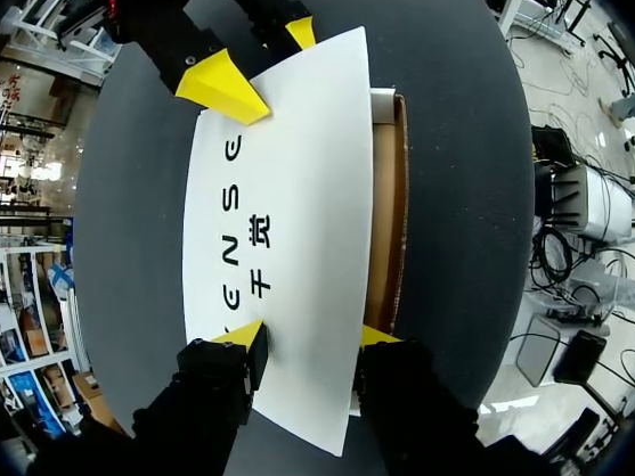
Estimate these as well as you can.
[request] I'd like the distance from the camera to the lid @ <282, 230>. Answer in cm. Use a full sentence.
[reply] The range from the camera to the lid @ <282, 230> is 9.8 centimetres.
[request] I'd like the distance from the camera to pixel <382, 41>. Answer in cm. Use a full sentence.
[reply] The range from the camera to pixel <382, 41> is 14.6 centimetres.
[request] I'd like the distance from the camera to pixel <356, 366>. Answer in cm. Use a full sentence.
[reply] The range from the camera to pixel <356, 366> is 8.0 centimetres.
[request] I'd like the distance from the camera to pixel <371, 215>. Answer in cm. Use a full sentence.
[reply] The range from the camera to pixel <371, 215> is 7.7 centimetres.
[request] I'd like the distance from the camera to pixel <299, 419>. Answer in cm. Use a full sentence.
[reply] The range from the camera to pixel <299, 419> is 9.6 centimetres.
